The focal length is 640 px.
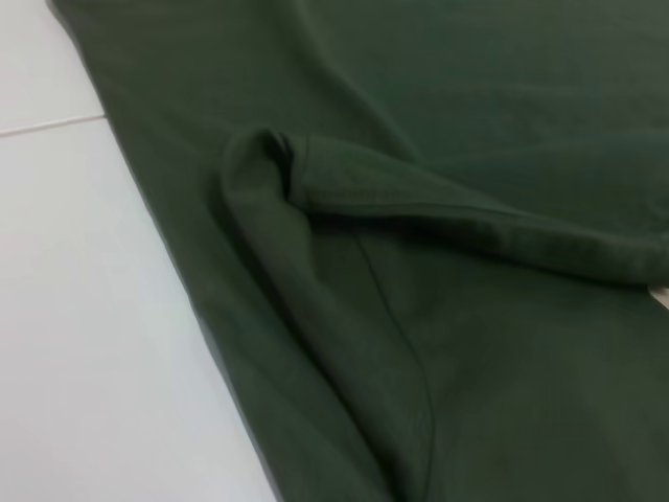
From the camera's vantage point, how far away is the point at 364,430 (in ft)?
0.73

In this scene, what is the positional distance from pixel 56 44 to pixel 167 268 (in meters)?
0.16

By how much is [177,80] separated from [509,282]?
0.20 m

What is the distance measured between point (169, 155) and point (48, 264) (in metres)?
0.08

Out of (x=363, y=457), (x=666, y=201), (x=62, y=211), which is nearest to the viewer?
(x=363, y=457)

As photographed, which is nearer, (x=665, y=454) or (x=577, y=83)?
(x=665, y=454)

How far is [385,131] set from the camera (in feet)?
1.08

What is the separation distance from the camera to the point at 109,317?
238 millimetres

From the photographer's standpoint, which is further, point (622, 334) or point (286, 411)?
point (622, 334)

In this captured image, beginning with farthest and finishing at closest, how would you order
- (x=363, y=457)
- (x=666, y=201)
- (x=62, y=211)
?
1. (x=666, y=201)
2. (x=62, y=211)
3. (x=363, y=457)

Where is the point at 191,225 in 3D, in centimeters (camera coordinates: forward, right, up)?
(27.0, -5.7, 1.3)

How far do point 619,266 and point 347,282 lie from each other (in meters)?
0.13

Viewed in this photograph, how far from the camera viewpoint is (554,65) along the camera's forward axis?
1.348 ft

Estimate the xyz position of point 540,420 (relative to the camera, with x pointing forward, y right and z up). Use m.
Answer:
(0.239, 0.080, -0.062)

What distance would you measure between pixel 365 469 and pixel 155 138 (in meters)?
0.18

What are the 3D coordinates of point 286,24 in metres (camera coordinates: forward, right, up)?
(0.382, -0.024, 0.137)

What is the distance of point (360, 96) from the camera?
345 mm

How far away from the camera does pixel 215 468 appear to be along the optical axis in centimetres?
20.9

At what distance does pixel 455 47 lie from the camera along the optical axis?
0.40 metres

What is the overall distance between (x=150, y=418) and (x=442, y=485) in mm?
101

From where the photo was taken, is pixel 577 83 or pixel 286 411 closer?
pixel 286 411

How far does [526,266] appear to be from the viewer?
29.0 centimetres

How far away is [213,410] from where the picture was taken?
0.728ft
